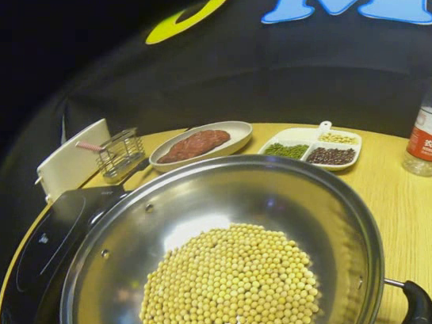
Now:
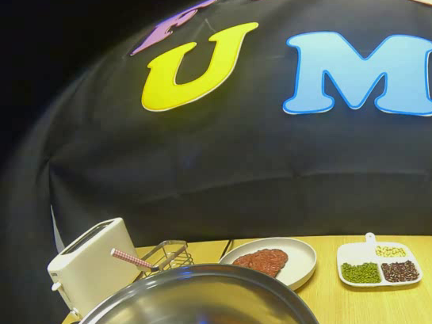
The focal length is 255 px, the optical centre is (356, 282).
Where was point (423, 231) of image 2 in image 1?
[397, 132]
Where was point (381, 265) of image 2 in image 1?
[315, 148]
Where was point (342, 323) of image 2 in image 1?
hidden
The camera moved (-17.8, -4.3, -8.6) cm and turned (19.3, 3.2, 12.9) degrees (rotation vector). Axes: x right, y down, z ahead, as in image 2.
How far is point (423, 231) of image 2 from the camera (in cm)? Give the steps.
In image 1: (397, 132)
Lens distortion: too large to triangulate
Depth by eye ≈ 65.2 cm
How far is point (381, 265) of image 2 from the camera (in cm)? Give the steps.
In image 1: (315, 148)
Lens distortion: too large to triangulate
Depth by eye ≈ 50.7 cm
